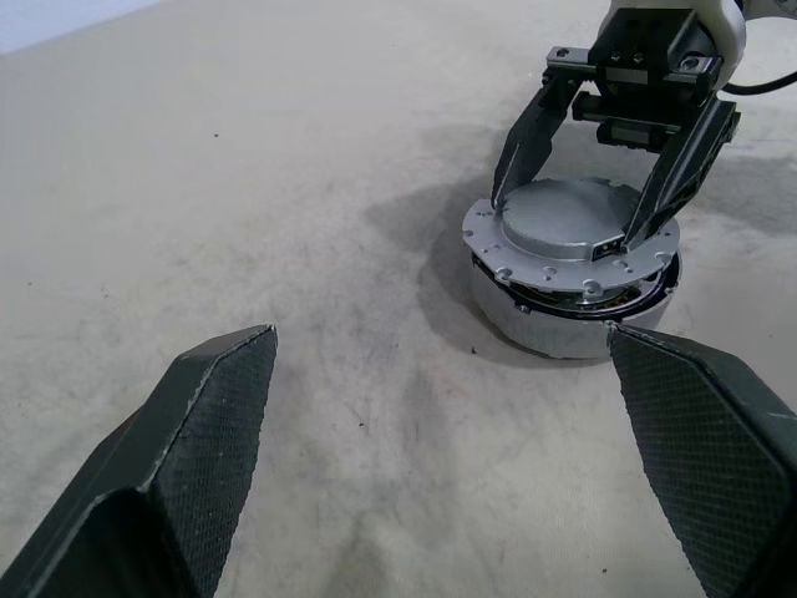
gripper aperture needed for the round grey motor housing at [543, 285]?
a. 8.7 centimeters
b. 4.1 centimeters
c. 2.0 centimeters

a.

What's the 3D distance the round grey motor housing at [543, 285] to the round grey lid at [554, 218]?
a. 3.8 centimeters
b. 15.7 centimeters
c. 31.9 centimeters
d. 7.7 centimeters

a.

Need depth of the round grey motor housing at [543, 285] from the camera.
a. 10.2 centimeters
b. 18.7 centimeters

b.

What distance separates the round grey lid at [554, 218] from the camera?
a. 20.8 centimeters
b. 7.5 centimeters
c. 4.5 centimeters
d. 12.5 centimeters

a.

